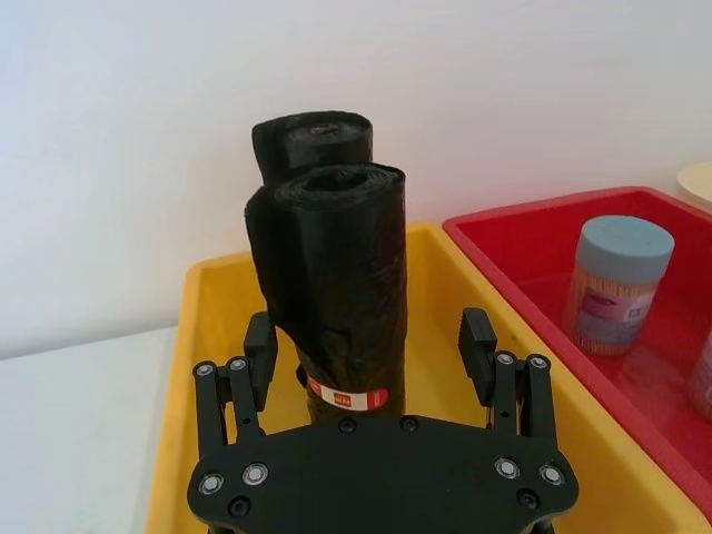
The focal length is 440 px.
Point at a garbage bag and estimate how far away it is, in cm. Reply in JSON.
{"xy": [334, 267], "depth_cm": 14.6}
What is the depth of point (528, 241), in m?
0.353
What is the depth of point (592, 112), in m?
0.359
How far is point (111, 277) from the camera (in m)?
0.333
